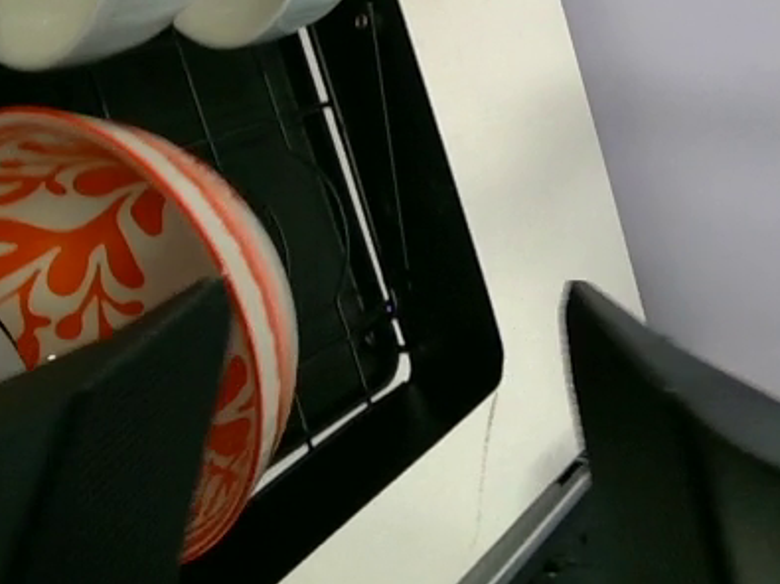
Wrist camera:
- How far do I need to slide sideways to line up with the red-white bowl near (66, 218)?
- Left: 91 mm
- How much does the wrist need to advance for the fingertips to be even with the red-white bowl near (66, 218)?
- 46 mm
